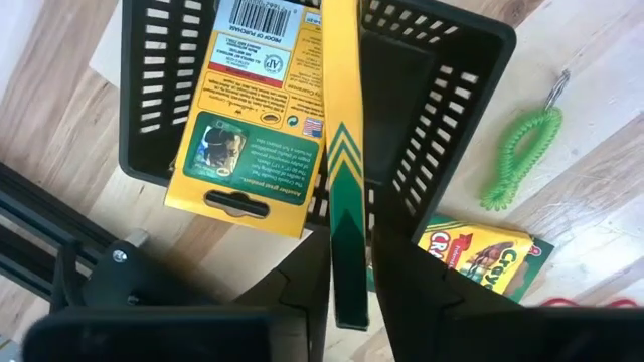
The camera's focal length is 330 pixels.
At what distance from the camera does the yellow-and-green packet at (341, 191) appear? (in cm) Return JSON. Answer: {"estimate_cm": 8.8}
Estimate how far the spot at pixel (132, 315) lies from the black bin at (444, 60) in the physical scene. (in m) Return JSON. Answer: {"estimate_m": 0.174}
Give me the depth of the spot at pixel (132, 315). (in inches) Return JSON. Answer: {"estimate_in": 1.3}
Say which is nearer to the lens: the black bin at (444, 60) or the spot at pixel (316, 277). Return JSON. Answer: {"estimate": "spot at pixel (316, 277)"}
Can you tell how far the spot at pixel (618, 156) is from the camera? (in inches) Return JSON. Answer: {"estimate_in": 7.6}
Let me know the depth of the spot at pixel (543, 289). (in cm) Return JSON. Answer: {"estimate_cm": 23.5}
